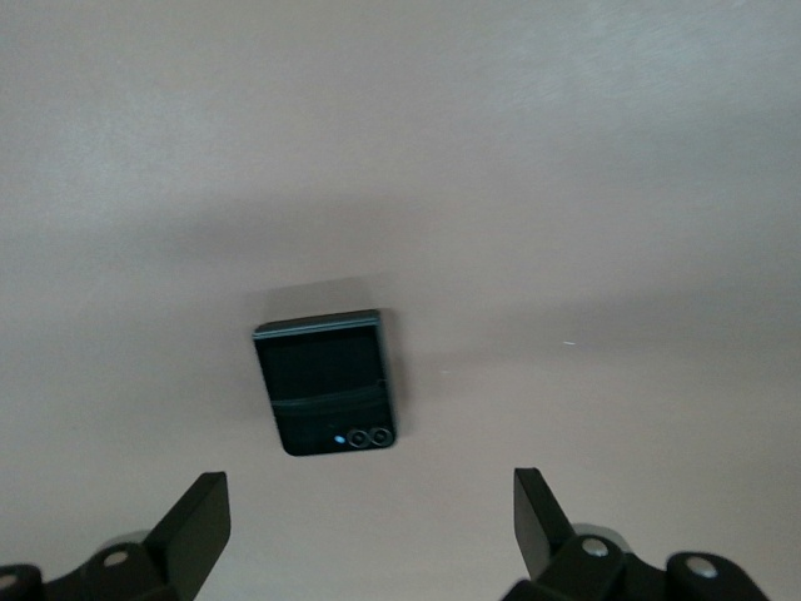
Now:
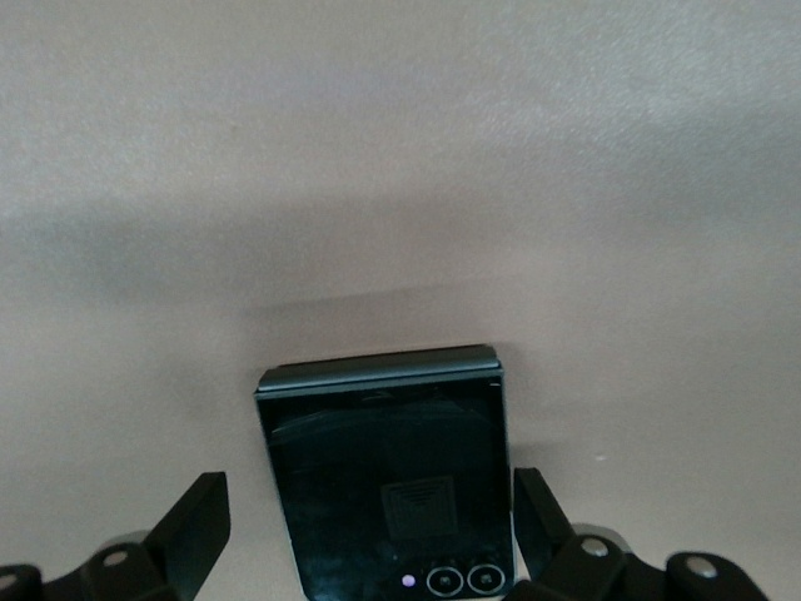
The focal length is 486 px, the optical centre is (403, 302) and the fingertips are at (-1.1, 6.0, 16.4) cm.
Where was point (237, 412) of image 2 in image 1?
[244, 347]
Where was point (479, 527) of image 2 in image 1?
[375, 407]
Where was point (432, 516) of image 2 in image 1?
[350, 401]
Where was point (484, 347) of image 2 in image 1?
[374, 310]
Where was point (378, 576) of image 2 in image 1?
[323, 437]
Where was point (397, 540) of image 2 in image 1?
[332, 416]
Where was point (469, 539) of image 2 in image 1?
[371, 414]
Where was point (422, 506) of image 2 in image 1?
[344, 396]
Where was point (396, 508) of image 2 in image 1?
[331, 398]
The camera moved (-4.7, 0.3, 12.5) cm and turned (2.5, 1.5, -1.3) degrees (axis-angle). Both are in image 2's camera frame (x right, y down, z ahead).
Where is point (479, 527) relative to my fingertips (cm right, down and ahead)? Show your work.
Match in image 1: (375, 407)
Lens distortion: small
With the camera's turn undone = (375, 407) rotated by (-2.5, -1.5, 1.3) degrees = (359, 429)
Shift in x = 359 − 479 = -120 px
Pixels from centre = 359 − 403 = -44 px
Depth = (focal length × move right − pixels from centre × move ahead) ÷ shift = (486 × (-4.7) − (-44) × 12.5) ÷ (-120) = (-2284.2 − (-550)) ÷ (-120) = -1734.2 ÷ (-120) = 14.5 cm
Right of the camera = (x − centre x) × depth ÷ focal length = (479 − 403) × 14.5 ÷ 486 = 2.3 cm
Down from the camera = (y − centre y) × depth ÷ focal length = (527 − 302) × 14.5 ÷ 486 = 6.7 cm
Offset = (right, down, depth) − fingertips = (2.3, 6.7, 14.5) − (-1.1, 6.0, 16.4) = (3.4, 0.7, -1.9) cm
If I closed now, would that point be between the fingertips? maybe
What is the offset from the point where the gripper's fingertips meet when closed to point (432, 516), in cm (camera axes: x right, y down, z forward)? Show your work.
Match in image 1: (350, 401)
Lens distortion: small
With the camera's turn undone = (350, 401) rotated by (-2.5, -1.5, 1.3) degrees = (334, 422)
Shift in x = 334 − 432 = -98 px
Pixels from centre = 334 − 403 = -69 px
Depth = (focal length × move right − pixels from centre × move ahead) ÷ shift = (486 × (-4.7) − (-69) × 12.5) ÷ (-98) = (-2284.2 − (-862.5)) ÷ (-98) = -1421.7 ÷ (-98) = 14.5 cm
Right of the camera = (x − centre x) × depth ÷ focal length = (432 − 403) × 14.5 ÷ 486 = 0.9 cm
Down from the camera = (y − centre y) × depth ÷ focal length = (516 − 302) × 14.5 ÷ 486 = 6.4 cm
Offset = (right, down, depth) − fingertips = (0.9, 6.4, 14.5) − (-1.1, 6.0, 16.4) = (2.0, 0.4, -1.9) cm
If I closed now, would that point be between the fingertips? yes
